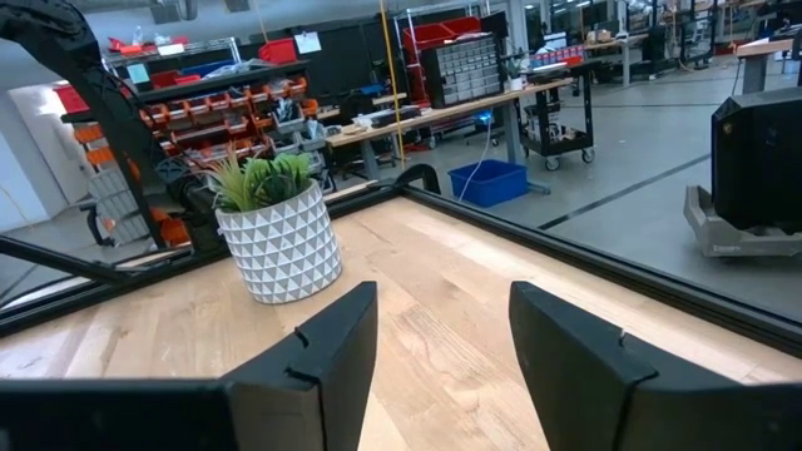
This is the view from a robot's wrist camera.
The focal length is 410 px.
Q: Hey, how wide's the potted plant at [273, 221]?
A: Approx. 122 mm.
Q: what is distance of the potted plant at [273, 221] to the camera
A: Approx. 458 mm.
